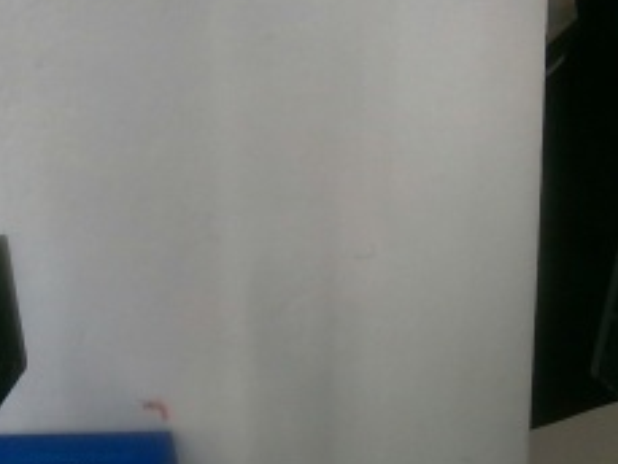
(1) What's the camera's distance to the point at [584, 98]?
Solution: 13.4 inches
(2) Work out how far the point at [122, 209] is from the camera's viewpoint.
Solution: 8.1 inches
(3) Q: distance between the point at [138, 422] and the point at [122, 209]?
Solution: 3.5 inches
(4) What's the camera depth reading for the point at [506, 403]?
Solution: 9.2 inches
(5) depth from camera for the point at [443, 44]
Solution: 7.7 inches
(6) For the log: distance between the point at [584, 98] and the point at [300, 462]?
Solution: 9.8 inches
(7) How far is the point at [300, 462] from me, looking through this camera?
Solution: 9.3 inches
